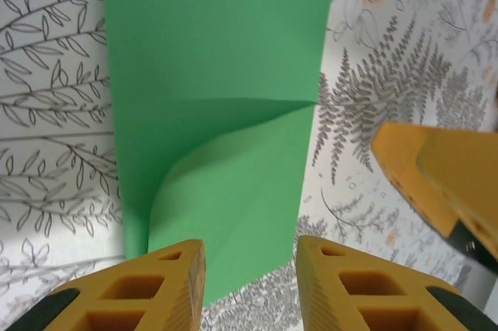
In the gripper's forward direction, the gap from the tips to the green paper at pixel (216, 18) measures 5 cm.
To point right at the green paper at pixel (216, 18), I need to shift 1 cm left and 6 cm up.
